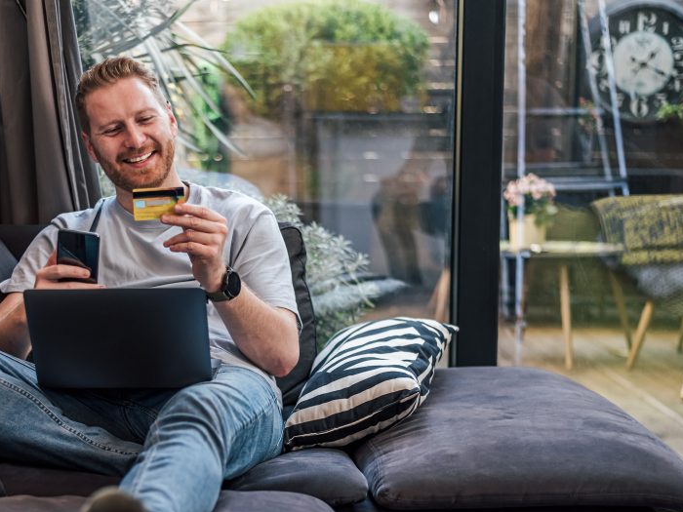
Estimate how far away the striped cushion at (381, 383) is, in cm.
195.6
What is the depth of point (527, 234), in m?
2.986
